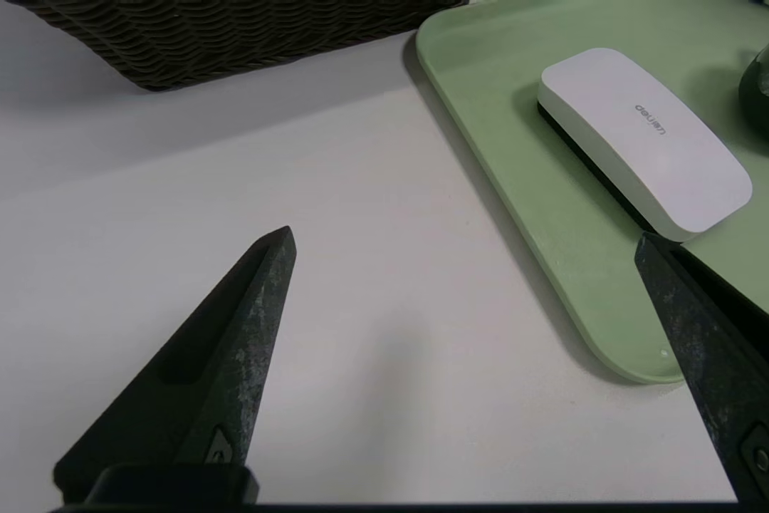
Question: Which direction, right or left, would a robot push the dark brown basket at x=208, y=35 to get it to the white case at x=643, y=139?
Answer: right

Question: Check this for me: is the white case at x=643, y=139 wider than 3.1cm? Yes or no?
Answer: yes

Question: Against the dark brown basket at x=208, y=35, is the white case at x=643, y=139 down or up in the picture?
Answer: down

